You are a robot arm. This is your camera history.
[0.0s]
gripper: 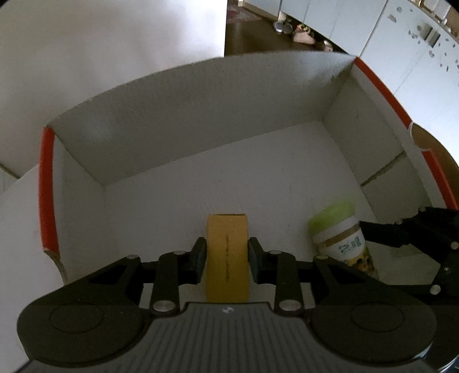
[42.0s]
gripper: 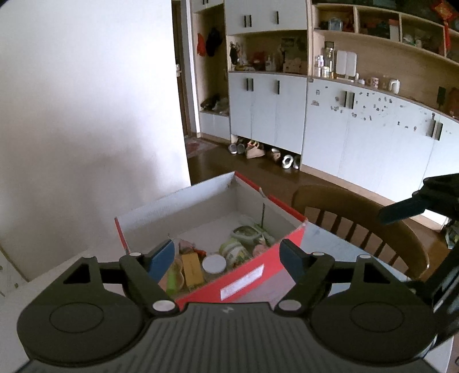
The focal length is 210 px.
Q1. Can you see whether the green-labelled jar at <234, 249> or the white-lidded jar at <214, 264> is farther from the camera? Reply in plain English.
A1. The green-labelled jar is deeper.

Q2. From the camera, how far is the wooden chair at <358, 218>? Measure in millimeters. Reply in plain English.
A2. I'd say 510 millimeters.

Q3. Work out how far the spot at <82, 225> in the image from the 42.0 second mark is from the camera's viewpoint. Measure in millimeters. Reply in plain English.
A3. Estimated at 970 millimeters.

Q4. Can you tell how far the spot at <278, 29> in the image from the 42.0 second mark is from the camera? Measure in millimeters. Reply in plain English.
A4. About 1568 millimeters.

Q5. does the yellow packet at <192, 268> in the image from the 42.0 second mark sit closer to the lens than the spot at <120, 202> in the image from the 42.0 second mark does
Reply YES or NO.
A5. YES

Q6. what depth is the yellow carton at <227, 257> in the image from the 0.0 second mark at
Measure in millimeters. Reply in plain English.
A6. 144 millimeters or so.

